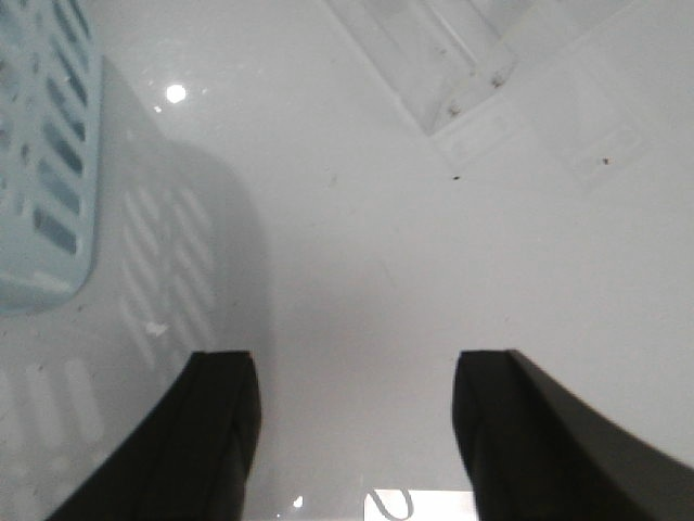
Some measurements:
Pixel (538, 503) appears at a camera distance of 73 mm.
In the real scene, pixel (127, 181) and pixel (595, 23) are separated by 305 mm, point to point.
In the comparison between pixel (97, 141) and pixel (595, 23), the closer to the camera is pixel (97, 141).
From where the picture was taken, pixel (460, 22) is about 339 mm away.
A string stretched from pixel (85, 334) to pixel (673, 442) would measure 314 mm.
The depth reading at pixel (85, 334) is 283 mm.
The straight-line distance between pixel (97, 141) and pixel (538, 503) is 287 mm.
